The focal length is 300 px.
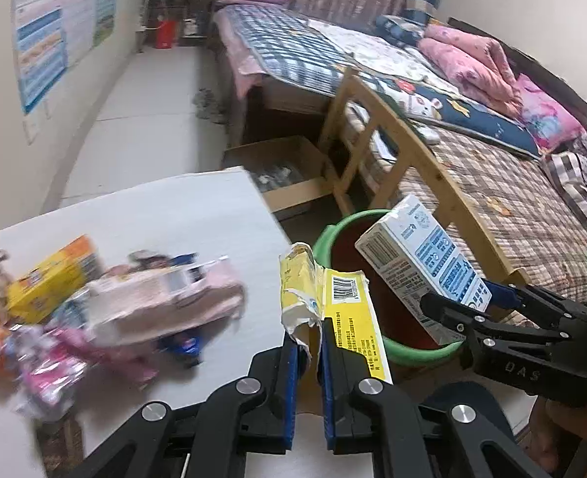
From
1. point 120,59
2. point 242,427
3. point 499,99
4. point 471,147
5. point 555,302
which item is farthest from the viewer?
point 120,59

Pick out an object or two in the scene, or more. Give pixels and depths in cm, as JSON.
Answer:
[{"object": "yellow wrapper", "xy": [348, 312], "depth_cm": 14.2}]

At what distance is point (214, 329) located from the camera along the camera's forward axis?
0.315 m

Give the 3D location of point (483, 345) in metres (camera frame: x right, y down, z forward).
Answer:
(0.103, 0.057, 0.133)

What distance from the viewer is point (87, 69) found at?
40.77 inches

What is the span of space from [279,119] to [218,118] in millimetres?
589

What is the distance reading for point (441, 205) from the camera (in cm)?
52.1

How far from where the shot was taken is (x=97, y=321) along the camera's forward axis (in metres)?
0.193

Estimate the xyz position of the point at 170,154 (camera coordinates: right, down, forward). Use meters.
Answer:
(-0.527, -0.363, 1.183)

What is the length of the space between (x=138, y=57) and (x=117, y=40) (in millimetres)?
534

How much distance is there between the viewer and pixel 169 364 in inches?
10.91

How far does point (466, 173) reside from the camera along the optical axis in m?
0.837

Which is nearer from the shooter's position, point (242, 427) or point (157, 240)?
point (242, 427)

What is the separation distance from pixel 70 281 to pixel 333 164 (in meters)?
0.856

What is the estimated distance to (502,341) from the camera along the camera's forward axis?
13.3 cm

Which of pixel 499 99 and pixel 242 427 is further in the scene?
pixel 499 99

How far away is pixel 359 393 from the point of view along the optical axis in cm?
7.0

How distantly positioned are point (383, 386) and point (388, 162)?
711 mm
